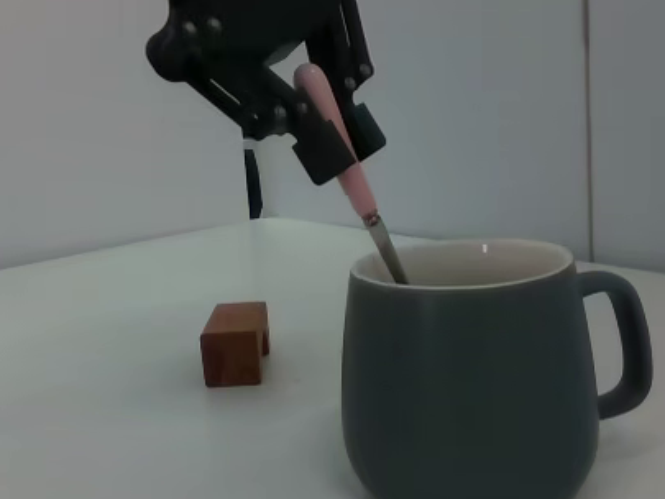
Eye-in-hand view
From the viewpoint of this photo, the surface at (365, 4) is 84.7cm away.
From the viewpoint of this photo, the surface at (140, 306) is 69.9cm away.
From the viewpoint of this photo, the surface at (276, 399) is 48.8cm away.
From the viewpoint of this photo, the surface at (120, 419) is 47.5cm away.
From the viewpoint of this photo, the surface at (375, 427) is 34.9cm away.
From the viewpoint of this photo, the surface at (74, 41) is 88.2cm away.
